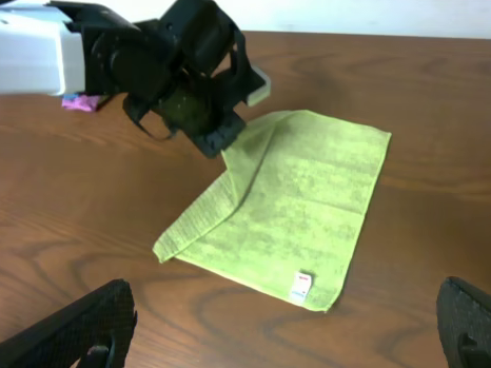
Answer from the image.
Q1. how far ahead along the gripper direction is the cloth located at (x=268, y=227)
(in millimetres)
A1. 342 millimetres

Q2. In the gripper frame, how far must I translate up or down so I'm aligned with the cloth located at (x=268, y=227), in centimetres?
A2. 19.3 centimetres down

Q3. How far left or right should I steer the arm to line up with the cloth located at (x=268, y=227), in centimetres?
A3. 2.0 centimetres left

